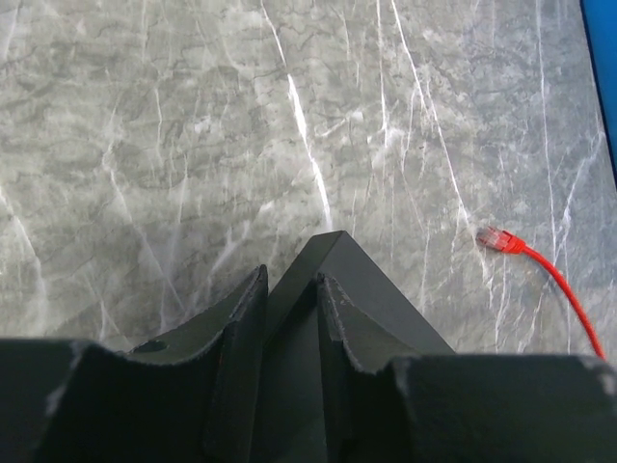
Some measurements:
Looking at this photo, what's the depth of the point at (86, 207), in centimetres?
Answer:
13.3
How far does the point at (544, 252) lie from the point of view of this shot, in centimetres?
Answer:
30.6
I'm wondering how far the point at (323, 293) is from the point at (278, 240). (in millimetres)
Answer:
59
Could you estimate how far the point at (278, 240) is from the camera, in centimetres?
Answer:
17.4
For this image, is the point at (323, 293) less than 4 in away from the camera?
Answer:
Nope
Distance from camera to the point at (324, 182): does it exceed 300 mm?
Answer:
Nope
